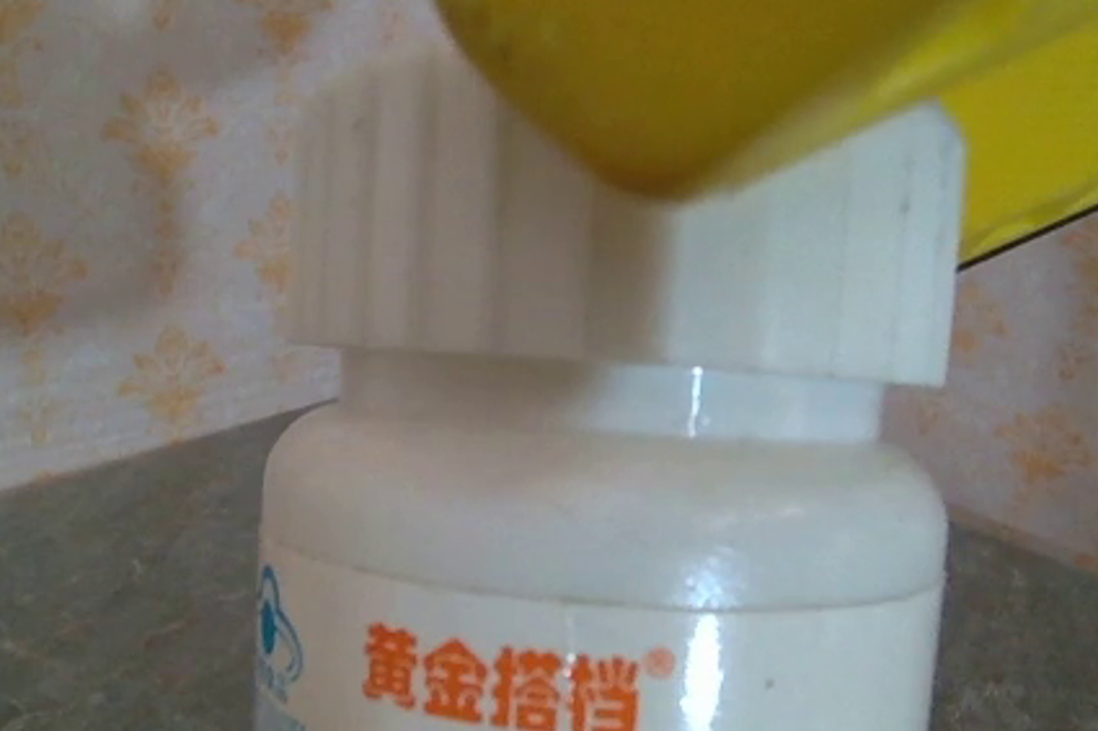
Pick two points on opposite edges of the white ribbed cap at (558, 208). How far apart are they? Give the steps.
Physical size: about 3.7 cm
Edge pixels: (300, 192), (958, 235)
Size in the image = sqrt((958 - 300)^2 + (235 - 192)^2) = 659 px
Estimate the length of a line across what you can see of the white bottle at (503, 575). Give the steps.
Physical size: about 3.8 cm
Edge pixels: (264, 565), (938, 595)
Size in the image = sqrt((938 - 264)^2 + (595 - 565)^2) = 675 px
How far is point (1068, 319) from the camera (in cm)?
59.4
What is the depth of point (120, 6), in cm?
43.9
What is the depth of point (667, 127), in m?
0.040
